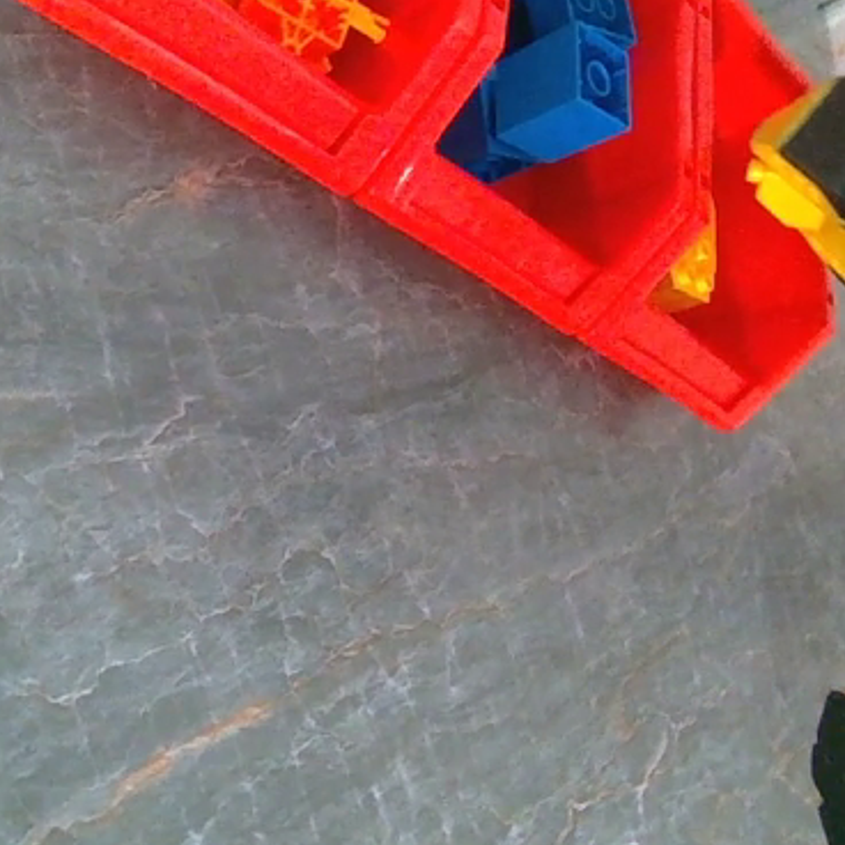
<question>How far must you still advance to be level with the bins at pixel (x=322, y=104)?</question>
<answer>~22.4 centimetres.</answer>
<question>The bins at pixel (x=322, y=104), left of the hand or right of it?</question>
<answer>Left.</answer>
